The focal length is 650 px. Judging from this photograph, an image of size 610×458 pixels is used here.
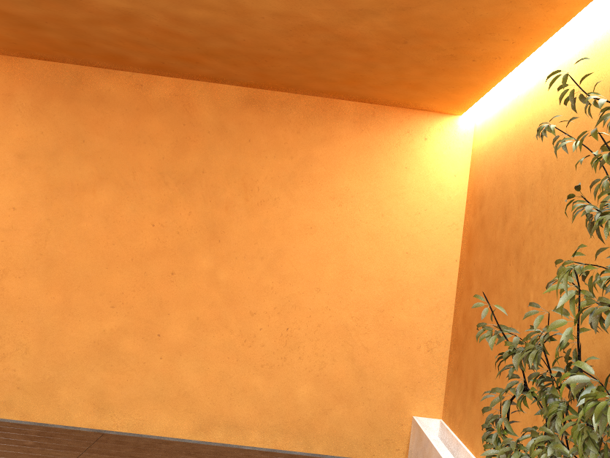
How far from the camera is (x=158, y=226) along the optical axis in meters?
5.50

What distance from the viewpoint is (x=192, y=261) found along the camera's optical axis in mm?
5491

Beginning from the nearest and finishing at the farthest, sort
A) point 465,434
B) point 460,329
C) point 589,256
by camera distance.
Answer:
point 589,256
point 465,434
point 460,329

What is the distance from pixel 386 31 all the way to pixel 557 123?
113cm

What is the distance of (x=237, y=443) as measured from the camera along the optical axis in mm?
5427

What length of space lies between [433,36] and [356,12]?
1.69 ft

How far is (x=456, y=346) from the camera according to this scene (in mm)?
5251

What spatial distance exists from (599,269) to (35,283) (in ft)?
14.5

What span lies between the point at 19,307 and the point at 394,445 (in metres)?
3.34

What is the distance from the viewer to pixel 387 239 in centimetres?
551

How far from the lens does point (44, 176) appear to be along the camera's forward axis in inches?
217

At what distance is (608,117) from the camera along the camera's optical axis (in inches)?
96.6

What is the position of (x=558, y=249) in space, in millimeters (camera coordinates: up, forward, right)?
(-109, 3416, 1353)

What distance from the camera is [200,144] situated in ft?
18.2

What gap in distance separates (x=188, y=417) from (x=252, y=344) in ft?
2.62

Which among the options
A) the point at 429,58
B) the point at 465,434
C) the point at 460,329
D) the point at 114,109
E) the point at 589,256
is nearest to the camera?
the point at 589,256

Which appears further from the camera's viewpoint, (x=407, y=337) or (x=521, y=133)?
(x=407, y=337)

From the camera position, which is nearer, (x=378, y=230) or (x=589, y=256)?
(x=589, y=256)

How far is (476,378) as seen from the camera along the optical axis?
181 inches

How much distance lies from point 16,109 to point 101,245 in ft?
4.42

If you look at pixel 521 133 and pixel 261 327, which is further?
pixel 261 327

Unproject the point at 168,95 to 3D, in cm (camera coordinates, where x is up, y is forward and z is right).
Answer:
(114, 555, -116)

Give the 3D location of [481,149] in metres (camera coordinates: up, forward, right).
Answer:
(0.65, 5.23, 1.44)
